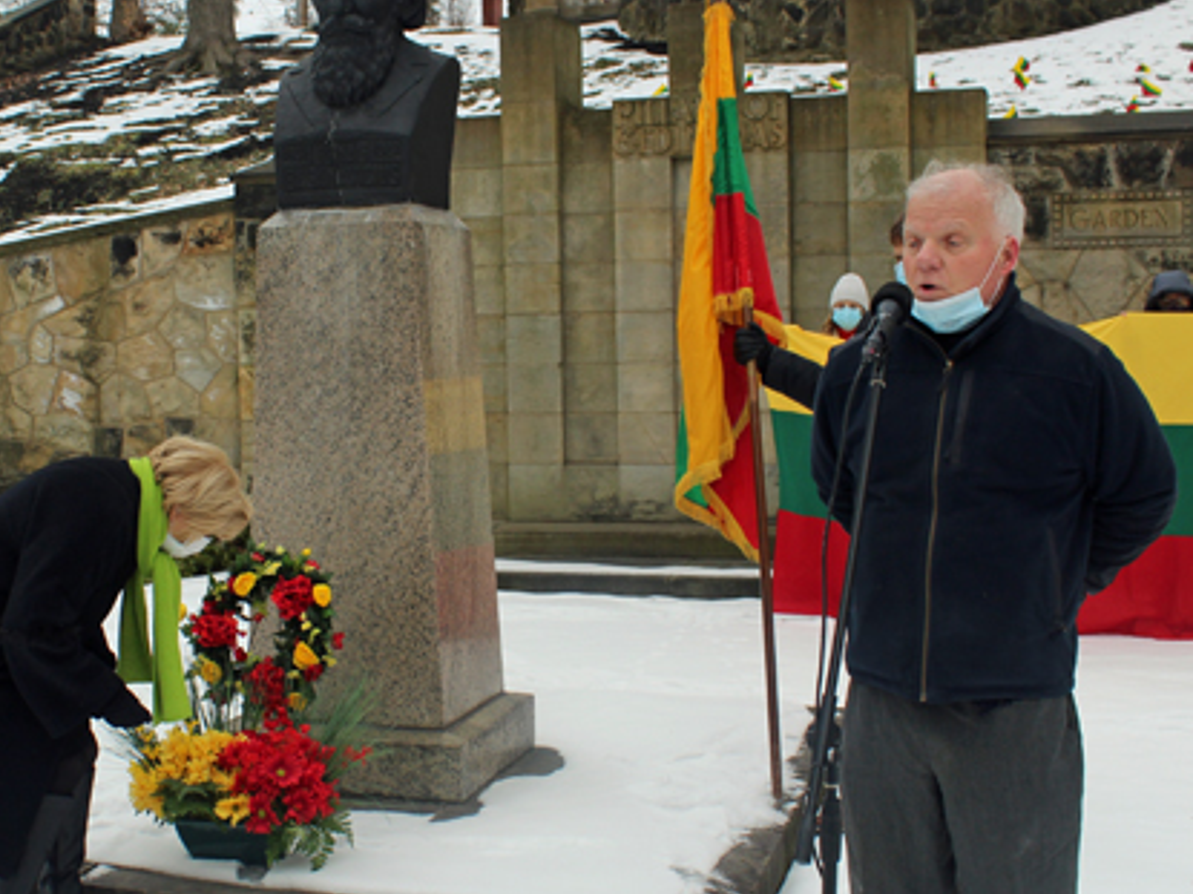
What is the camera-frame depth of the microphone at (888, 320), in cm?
262.4
